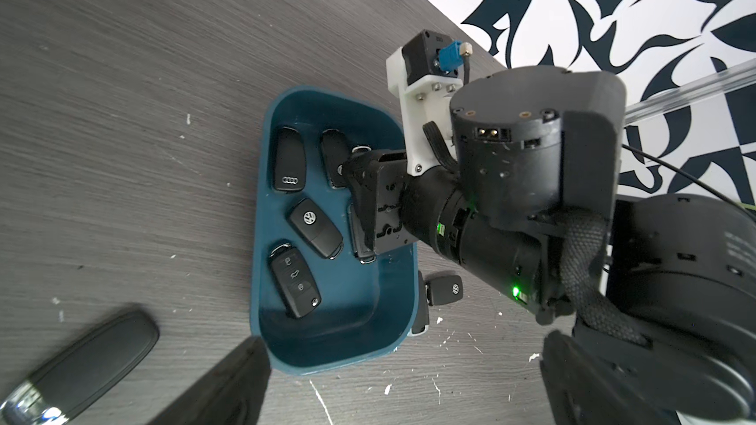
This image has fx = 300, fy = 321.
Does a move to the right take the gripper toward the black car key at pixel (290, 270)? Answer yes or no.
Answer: No
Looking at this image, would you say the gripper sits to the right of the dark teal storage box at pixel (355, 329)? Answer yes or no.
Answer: Yes
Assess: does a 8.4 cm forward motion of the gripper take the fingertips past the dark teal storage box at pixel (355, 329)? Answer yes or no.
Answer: No
